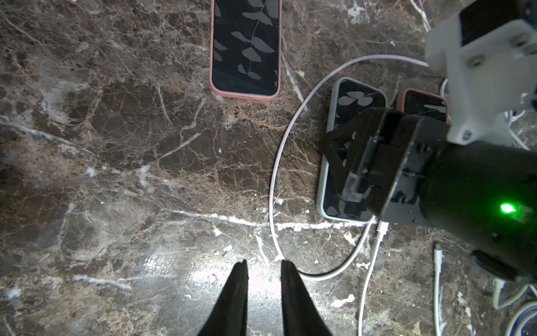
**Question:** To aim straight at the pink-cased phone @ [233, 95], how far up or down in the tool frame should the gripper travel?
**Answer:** Go 0.058 meters up.

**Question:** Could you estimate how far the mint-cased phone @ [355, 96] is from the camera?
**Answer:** 0.212 meters, roughly.

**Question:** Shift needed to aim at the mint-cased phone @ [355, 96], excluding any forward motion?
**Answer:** Needs 0.104 meters to the right and 0.055 meters up to point at the mint-cased phone @ [355, 96].

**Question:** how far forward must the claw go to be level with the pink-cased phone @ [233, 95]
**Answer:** 0.146 meters ahead.

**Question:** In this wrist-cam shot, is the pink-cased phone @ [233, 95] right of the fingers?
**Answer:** Nope

